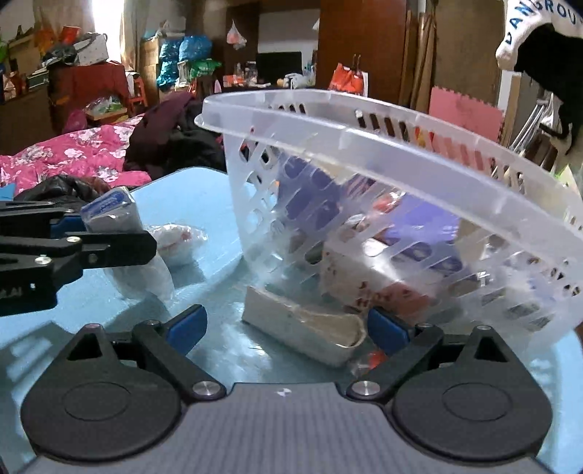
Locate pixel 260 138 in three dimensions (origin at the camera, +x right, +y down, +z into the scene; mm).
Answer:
(-14, -51, 125)

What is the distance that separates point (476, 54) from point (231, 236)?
2.76 m

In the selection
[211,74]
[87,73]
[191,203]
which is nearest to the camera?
[191,203]

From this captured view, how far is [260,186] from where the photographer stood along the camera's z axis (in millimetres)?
162

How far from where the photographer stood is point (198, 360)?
150mm

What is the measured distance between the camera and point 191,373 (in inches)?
2.40

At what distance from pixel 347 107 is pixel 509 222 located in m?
0.23

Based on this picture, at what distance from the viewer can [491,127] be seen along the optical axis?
1778 mm

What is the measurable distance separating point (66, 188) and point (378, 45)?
7.401ft

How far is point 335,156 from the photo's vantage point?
4.12 inches

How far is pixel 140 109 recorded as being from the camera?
8.476 ft

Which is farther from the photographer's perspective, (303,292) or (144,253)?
(303,292)

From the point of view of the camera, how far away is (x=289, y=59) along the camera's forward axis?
235.7 centimetres

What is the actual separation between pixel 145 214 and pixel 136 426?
0.894ft

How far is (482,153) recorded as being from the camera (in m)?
0.20

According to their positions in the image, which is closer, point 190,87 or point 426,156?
point 426,156

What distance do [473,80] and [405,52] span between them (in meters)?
0.77

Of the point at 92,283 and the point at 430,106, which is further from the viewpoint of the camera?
the point at 430,106

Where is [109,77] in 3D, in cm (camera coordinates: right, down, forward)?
(-190.4, -175.4, 199.5)

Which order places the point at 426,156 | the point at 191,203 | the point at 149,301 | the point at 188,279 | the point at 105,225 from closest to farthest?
the point at 426,156 < the point at 105,225 < the point at 149,301 < the point at 188,279 < the point at 191,203

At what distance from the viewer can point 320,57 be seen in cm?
197.6

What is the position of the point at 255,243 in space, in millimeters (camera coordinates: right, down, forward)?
(-24, -1, 197)

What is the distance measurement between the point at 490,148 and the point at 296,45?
3043 millimetres
